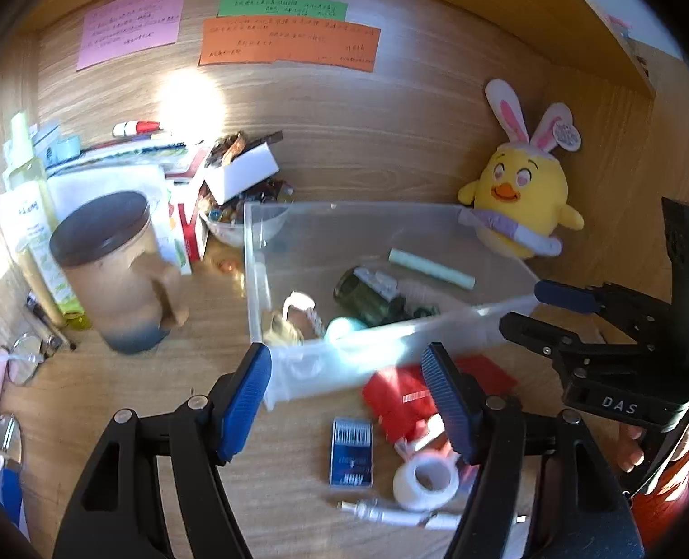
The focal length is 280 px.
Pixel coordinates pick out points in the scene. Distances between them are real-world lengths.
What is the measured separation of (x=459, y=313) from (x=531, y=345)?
56 mm

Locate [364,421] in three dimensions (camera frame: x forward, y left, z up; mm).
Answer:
(178, -14, -101)

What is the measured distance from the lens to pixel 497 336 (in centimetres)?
24.0

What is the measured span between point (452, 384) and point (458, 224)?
0.941ft

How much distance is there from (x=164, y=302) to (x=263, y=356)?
0.136m

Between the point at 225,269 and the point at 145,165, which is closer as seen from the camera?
the point at 145,165

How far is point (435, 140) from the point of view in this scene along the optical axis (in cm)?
35.9

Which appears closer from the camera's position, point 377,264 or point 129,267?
point 129,267

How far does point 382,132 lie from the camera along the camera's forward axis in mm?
335

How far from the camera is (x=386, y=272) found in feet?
1.019

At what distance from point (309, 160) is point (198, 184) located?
6.00 inches

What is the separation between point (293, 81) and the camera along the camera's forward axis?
10.25 inches

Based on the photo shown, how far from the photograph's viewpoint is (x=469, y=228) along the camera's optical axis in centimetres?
30.9

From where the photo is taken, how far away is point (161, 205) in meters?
0.194

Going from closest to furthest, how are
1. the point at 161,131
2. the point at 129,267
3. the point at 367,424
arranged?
the point at 129,267, the point at 367,424, the point at 161,131

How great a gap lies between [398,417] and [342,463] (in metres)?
0.048

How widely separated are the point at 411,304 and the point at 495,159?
0.278m

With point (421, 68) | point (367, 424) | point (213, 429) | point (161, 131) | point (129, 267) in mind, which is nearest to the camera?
point (213, 429)

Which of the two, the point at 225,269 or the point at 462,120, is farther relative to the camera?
the point at 462,120

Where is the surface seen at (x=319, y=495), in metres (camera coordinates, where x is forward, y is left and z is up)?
(0.138, 0.016, -0.139)

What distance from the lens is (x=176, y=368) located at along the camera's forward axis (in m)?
0.188

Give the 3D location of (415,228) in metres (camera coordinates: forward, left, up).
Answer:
(0.319, -0.085, 0.061)

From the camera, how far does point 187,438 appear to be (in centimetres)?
5.6
